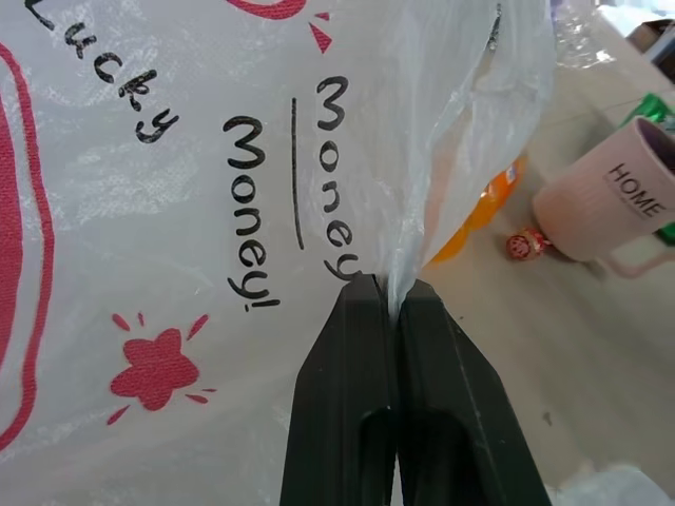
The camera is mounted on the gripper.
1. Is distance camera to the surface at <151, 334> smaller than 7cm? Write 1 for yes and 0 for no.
0
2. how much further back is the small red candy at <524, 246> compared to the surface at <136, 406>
16.9cm
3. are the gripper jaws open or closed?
closed on the plastic
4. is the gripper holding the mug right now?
No, the gripper is pinching a white plastic bag.
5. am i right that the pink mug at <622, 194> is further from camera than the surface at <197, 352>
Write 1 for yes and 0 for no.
1
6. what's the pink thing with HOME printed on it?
It's a pink mug with a handle.
